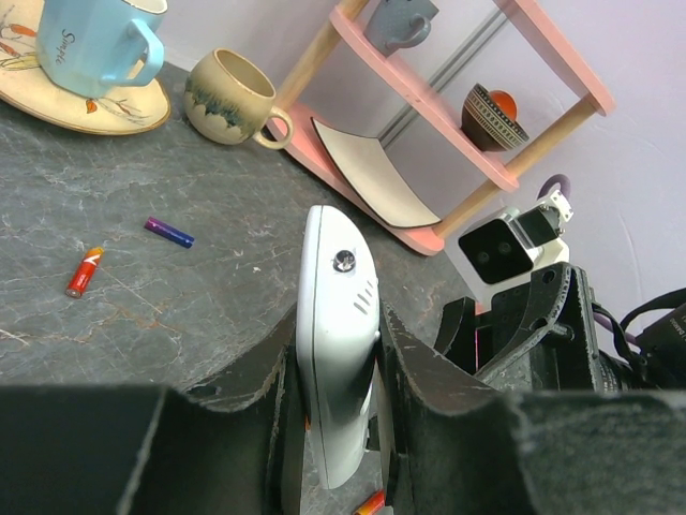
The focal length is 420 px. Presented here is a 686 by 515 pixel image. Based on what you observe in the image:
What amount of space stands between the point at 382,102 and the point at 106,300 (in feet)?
2.451

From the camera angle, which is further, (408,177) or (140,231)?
(408,177)

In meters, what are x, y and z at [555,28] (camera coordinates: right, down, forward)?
(0.253, -0.283, 0.511)

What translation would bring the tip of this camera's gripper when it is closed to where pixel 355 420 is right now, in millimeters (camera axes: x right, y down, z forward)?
(4, 30, -22)

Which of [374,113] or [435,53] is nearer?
[435,53]

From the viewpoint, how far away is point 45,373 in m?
0.248

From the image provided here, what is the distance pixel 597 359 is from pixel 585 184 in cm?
62.2

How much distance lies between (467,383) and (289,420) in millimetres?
37

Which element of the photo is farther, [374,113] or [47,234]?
[374,113]

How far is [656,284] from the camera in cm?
66.4

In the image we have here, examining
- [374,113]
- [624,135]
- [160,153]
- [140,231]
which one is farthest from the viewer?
[374,113]

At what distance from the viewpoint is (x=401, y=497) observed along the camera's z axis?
0.262 ft

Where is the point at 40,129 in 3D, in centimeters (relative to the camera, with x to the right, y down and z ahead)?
(-26.6, -11.1, 35.7)

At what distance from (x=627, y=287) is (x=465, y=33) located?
0.569 meters

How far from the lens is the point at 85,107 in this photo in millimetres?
393

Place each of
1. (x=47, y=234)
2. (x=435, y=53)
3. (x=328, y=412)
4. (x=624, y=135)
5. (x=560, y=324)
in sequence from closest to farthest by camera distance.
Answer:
(x=328, y=412)
(x=560, y=324)
(x=47, y=234)
(x=624, y=135)
(x=435, y=53)

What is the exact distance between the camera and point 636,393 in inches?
1.34

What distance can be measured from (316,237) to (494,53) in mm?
888

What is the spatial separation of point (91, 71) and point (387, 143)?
69.3 cm

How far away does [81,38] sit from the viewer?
350 mm

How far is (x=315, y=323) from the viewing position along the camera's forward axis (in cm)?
9.4

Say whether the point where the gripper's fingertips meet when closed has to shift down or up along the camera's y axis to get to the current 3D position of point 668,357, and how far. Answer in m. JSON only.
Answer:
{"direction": "down", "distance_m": 0.037}

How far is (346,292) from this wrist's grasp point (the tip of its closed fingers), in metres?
0.053

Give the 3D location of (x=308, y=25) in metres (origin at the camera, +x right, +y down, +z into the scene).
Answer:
(-0.067, -0.373, 0.669)

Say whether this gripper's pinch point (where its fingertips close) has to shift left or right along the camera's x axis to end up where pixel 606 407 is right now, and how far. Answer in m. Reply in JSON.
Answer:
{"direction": "right", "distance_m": 0.023}

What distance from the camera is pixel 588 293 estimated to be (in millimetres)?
219

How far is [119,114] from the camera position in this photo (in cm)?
42.0
